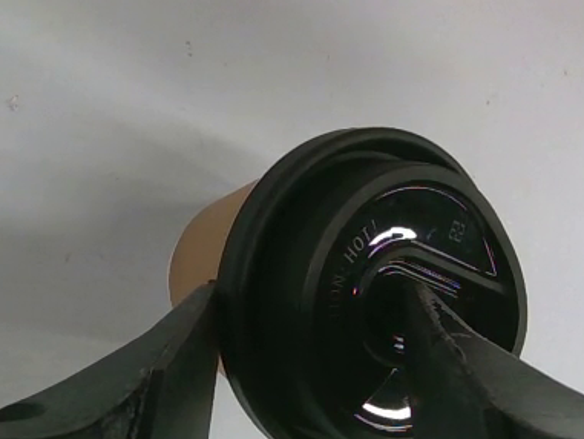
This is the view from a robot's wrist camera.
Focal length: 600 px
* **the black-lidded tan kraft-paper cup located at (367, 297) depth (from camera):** 134 mm
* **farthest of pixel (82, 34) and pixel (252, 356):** pixel (82, 34)
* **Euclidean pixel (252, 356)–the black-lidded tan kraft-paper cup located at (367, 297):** 29 mm
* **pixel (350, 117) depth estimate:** 259 mm
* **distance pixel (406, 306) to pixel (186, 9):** 150 mm
